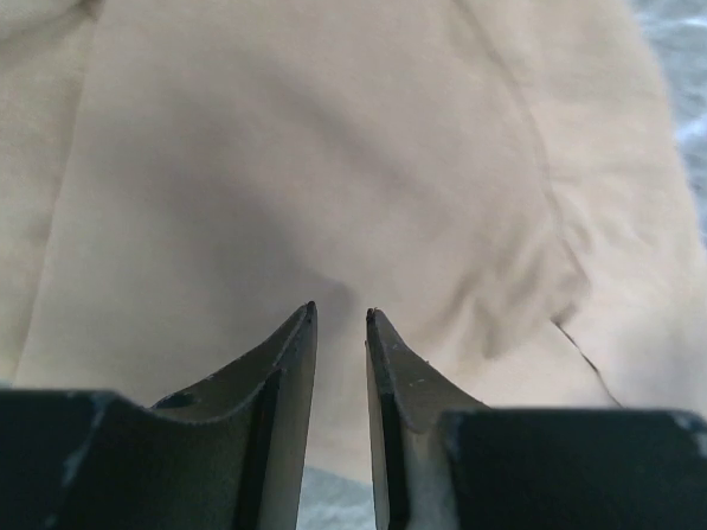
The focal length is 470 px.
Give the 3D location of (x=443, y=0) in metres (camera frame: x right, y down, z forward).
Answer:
(0.029, -0.085, 0.146)

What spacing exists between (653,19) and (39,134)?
230 mm

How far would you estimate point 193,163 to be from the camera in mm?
133

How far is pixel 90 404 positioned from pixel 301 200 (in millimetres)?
119

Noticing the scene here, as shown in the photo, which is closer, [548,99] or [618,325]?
[548,99]

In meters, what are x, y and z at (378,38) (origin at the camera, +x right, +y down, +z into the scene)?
(0.008, -0.070, 0.142)

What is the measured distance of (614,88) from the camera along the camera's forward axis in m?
0.20

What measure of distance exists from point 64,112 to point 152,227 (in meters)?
0.04

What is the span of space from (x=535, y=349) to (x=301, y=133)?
7.18 inches

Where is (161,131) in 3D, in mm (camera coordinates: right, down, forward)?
(-52, -36, 126)

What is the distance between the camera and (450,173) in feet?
0.58

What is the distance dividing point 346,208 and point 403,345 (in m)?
0.07

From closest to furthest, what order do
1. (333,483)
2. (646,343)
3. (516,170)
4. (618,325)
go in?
(516,170) → (333,483) → (618,325) → (646,343)

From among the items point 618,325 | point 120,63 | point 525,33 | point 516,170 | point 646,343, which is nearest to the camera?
point 120,63

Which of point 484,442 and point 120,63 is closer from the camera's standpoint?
point 484,442

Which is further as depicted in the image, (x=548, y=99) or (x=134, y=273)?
(x=548, y=99)

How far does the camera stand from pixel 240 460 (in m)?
0.08

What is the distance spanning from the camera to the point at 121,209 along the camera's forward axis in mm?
130

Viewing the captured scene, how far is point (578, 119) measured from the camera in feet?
0.64

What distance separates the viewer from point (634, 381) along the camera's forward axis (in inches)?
12.96

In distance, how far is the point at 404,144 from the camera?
16.2 centimetres

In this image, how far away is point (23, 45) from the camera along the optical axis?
4.19 inches

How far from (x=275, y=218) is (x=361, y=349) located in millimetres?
72
